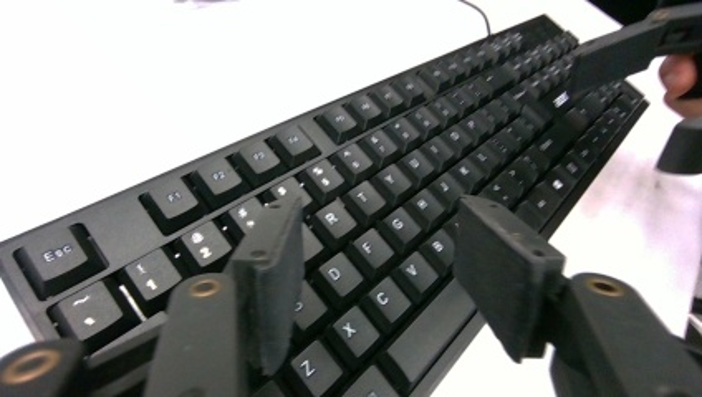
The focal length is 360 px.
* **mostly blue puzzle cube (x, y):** Not in frame.
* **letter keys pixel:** <365, 248>
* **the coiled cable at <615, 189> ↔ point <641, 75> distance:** Not in the image.
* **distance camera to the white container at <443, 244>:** Not in frame.
